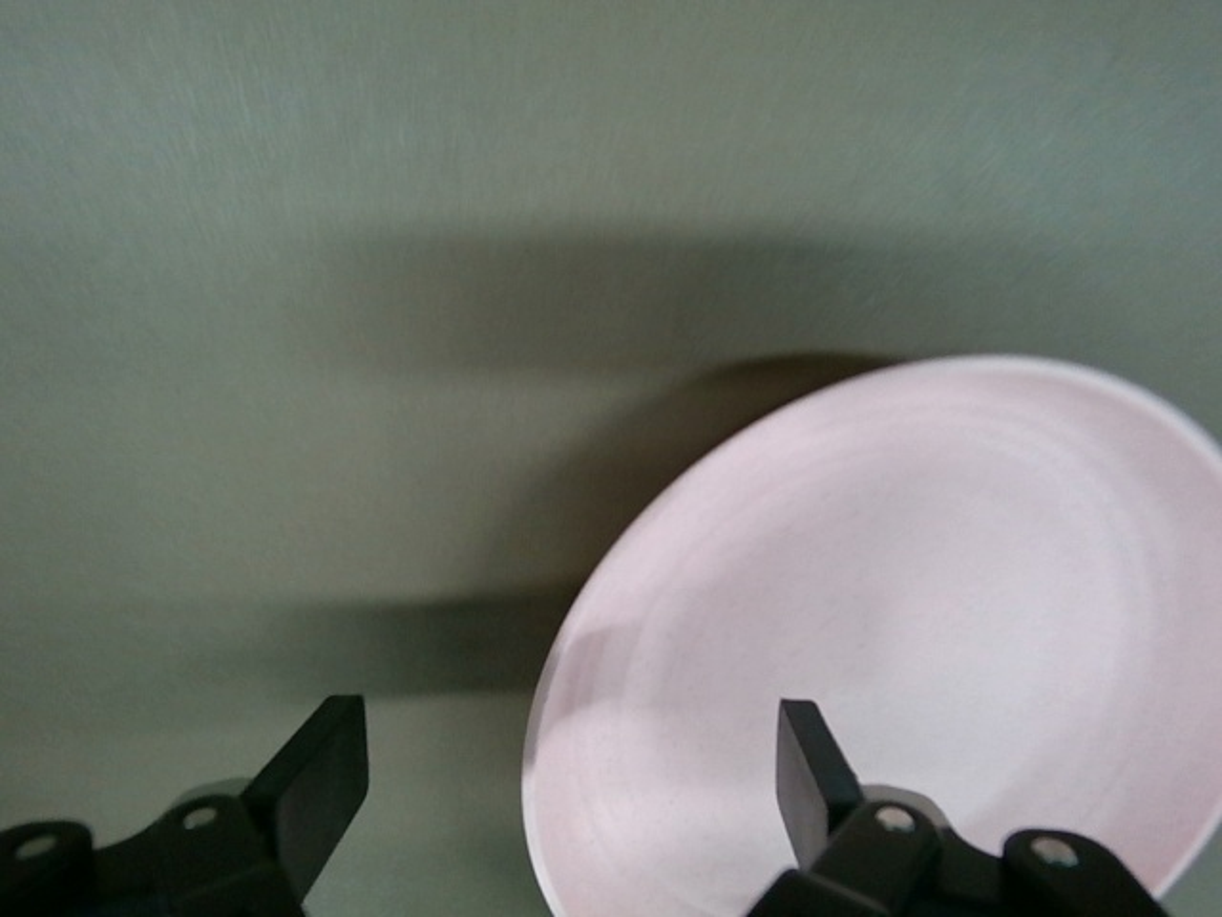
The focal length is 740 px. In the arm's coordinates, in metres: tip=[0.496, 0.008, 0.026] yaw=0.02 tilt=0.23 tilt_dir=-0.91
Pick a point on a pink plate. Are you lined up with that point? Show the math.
Pink plate: pixel (917, 631)
Spot straight below the gripper: (565, 710)
Offset right in the picture: about 0.098 m
Offset up in the picture: about 0.004 m
Picture right, in the arm's axes = (cos(yaw), sin(yaw)) = (cos(0.02), sin(0.02)) = (1.000, 0.020)
Picture up, in the arm's axes = (-sin(yaw), cos(yaw)) = (-0.020, 1.000)
Move = offset right * picture right + offset up * picture up = 0.098 * (1.000, 0.020) + 0.004 * (-0.020, 1.000) = (0.098, 0.006) m
New position = tip + move = (0.496, 0.008) + (0.098, 0.006) = (0.594, 0.014) m
Distance to move = sqrt(0.098^2 + 0.006^2) = 0.098 m
Lined up (within 0.02 m)? 0.098 >= 0.02, so no
